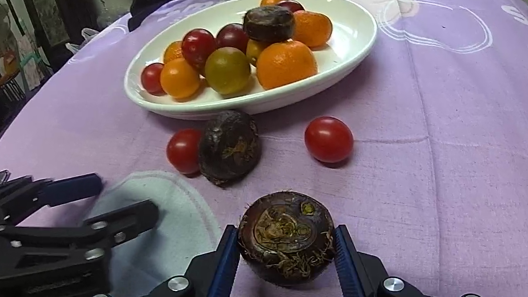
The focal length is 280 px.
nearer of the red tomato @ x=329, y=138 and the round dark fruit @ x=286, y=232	the round dark fruit
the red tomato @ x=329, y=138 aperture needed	31 mm
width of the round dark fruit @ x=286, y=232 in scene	39 mm
